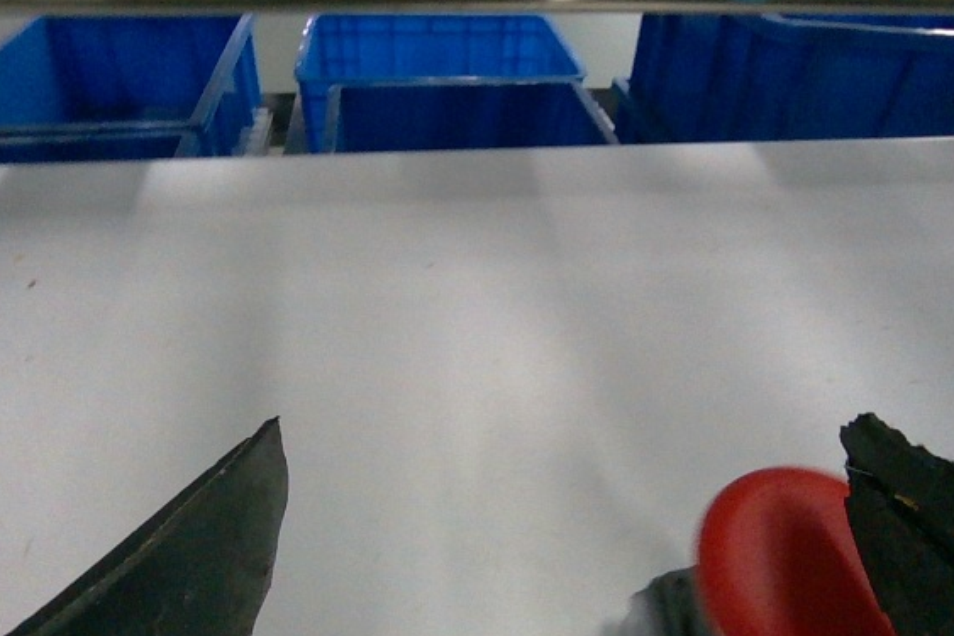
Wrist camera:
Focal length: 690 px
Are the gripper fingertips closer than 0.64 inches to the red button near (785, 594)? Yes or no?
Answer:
No
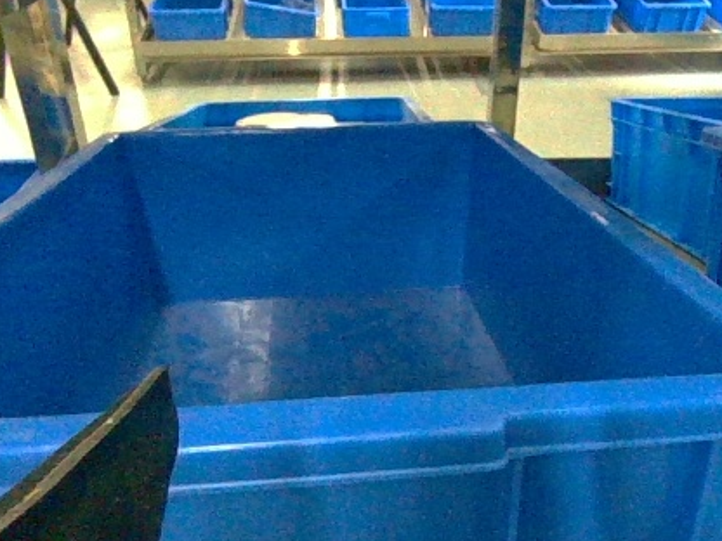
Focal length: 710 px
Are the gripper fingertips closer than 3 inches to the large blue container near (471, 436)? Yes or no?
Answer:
No
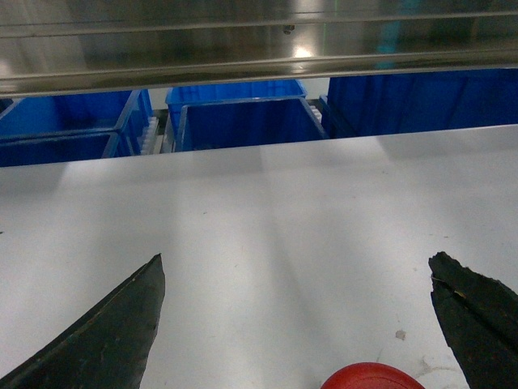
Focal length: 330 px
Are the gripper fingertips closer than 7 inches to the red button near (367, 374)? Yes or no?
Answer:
Yes
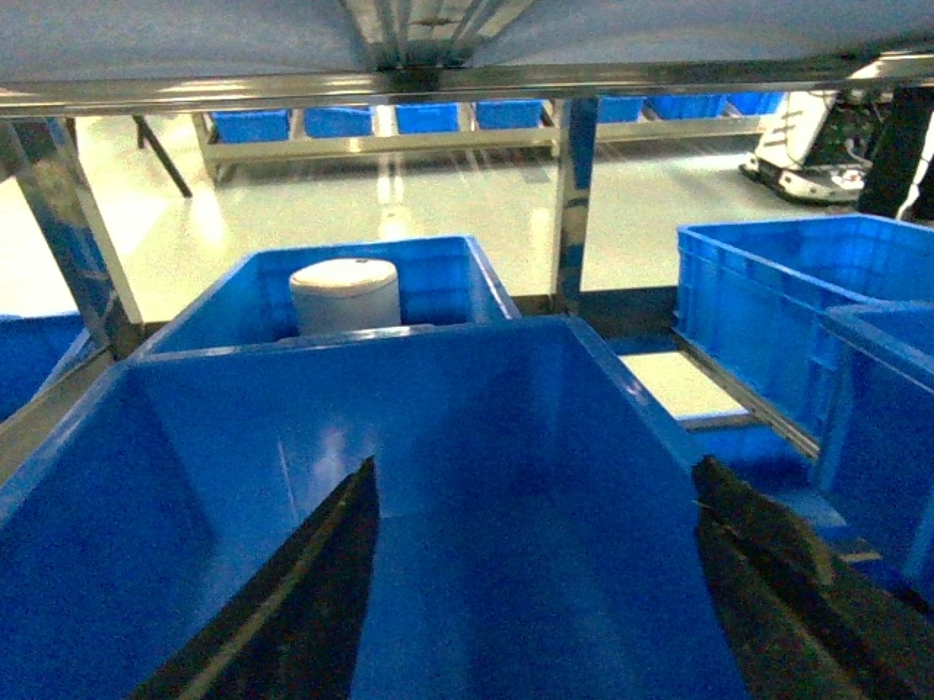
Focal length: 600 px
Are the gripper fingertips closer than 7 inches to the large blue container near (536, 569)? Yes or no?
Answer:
No
